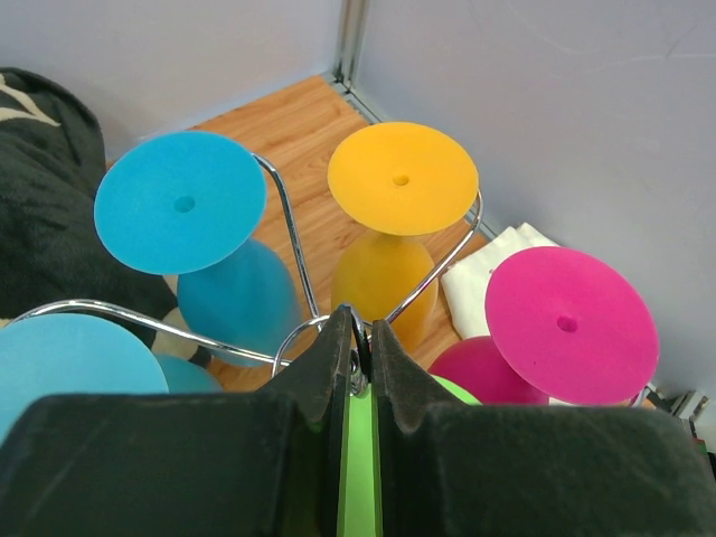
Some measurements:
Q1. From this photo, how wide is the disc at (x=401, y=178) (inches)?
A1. 3.0 in wide.

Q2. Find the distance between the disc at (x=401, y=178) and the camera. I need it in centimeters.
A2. The camera is 22.3 cm from the disc at (x=401, y=178).

